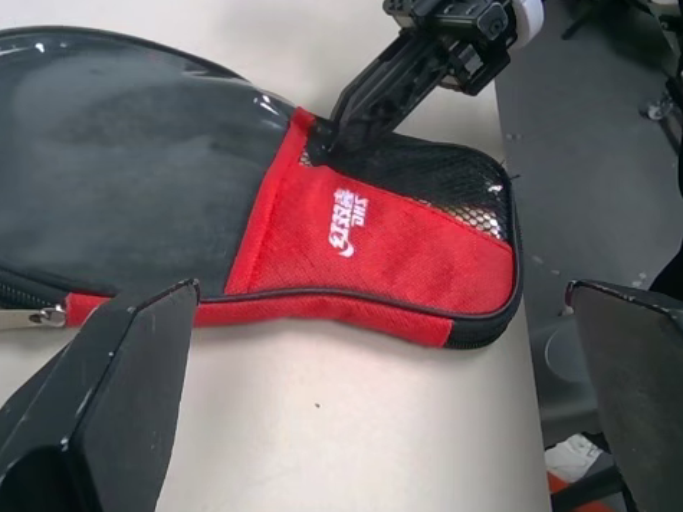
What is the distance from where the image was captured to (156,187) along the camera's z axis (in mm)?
247

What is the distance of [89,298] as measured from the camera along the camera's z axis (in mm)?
194

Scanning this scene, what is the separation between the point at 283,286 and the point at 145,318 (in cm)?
13.7

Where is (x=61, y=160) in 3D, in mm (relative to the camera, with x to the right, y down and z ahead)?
(-121, -41, 242)

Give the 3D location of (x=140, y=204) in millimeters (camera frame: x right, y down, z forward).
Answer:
(-85, -21, 238)

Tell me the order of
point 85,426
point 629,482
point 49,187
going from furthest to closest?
point 49,187, point 629,482, point 85,426

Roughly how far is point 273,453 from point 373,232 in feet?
0.33

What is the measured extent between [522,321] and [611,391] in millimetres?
173

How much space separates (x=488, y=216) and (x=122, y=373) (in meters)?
0.23

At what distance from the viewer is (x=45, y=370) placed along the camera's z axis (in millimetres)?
67

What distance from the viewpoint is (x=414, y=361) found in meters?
0.23

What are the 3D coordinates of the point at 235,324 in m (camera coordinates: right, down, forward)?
(-0.041, 0.026, 0.219)

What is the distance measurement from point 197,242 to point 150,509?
6.39 inches

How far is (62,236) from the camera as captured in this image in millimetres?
216

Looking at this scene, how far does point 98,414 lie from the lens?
0.06 metres

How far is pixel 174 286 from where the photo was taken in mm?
96

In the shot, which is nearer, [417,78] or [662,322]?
[662,322]

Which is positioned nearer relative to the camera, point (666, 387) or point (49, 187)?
point (666, 387)

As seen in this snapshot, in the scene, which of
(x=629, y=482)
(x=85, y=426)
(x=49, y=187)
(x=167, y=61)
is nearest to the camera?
(x=85, y=426)

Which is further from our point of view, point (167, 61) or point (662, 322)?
point (167, 61)

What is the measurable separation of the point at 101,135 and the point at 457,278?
172 millimetres

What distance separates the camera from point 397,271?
0.23 metres

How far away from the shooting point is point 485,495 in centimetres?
19.7
